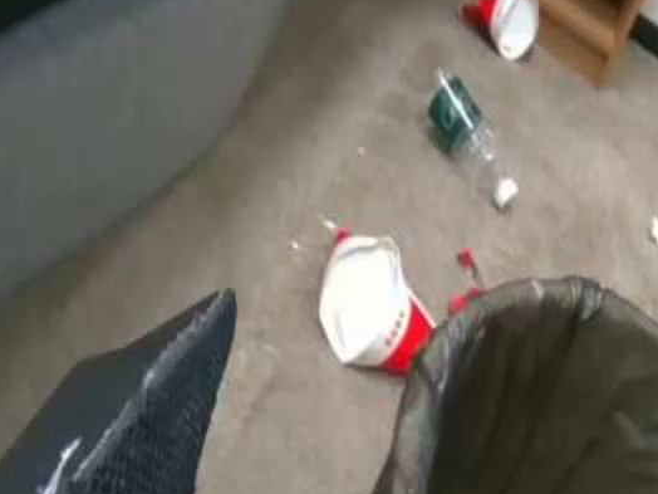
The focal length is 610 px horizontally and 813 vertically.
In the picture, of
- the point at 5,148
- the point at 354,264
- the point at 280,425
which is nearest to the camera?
the point at 5,148

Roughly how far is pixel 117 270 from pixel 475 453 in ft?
1.13

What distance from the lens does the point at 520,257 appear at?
745mm

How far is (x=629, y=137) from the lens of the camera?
40.70 inches

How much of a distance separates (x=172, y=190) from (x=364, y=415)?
9.97 inches

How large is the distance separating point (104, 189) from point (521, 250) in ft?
1.57

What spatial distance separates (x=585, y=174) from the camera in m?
0.92

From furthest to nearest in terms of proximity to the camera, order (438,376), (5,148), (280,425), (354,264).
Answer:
(354,264) > (280,425) > (5,148) > (438,376)

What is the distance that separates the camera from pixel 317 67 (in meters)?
0.84

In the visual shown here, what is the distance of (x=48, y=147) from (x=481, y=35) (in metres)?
0.78

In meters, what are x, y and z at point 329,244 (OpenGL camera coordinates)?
(0.003, 0.001, -0.654)

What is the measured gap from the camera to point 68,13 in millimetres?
445

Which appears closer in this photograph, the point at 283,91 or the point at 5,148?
the point at 5,148

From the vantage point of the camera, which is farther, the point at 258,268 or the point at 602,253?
the point at 602,253

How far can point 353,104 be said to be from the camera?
81.5cm

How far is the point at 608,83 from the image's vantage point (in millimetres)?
1138

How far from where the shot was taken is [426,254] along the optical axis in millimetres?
694

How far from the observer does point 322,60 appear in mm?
848

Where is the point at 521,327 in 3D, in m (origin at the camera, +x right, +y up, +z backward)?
(0.098, -0.030, -0.298)

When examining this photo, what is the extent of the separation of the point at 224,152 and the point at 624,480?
48.5cm

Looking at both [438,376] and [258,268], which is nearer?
[438,376]

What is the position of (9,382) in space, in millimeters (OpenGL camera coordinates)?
(-228, -75, -473)

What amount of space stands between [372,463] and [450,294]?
7.98 inches
